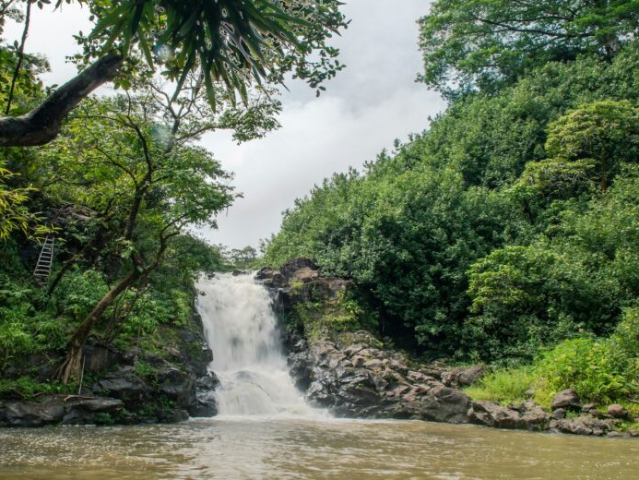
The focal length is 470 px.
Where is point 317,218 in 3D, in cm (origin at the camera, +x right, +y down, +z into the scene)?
(-12, -113, 2482)

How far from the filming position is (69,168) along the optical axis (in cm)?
1002

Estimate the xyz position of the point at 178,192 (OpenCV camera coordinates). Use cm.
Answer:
(-294, -99, 975)

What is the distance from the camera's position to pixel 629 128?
19.2 m

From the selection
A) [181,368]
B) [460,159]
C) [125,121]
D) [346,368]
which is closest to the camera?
[125,121]

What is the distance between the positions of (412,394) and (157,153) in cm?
939

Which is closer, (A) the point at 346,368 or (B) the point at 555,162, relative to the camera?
(A) the point at 346,368

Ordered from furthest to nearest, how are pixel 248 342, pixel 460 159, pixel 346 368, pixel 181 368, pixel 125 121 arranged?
pixel 460 159
pixel 248 342
pixel 346 368
pixel 181 368
pixel 125 121

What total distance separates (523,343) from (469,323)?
211 cm

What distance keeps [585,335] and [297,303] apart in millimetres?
9948

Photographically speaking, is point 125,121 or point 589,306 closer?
point 125,121

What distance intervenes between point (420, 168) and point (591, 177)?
310 inches

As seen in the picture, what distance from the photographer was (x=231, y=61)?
3.24 meters

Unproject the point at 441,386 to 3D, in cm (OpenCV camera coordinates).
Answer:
(342, 413, 1346)

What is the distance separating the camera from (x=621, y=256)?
14.7 m

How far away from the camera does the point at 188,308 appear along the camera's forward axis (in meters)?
15.8

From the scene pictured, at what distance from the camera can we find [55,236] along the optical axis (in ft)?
44.0

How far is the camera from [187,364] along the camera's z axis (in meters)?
13.3

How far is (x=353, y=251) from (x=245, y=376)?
23.5ft

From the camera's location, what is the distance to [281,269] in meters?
20.8

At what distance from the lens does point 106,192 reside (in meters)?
11.2

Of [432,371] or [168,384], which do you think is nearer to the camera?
[168,384]

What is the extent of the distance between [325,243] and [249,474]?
663 inches
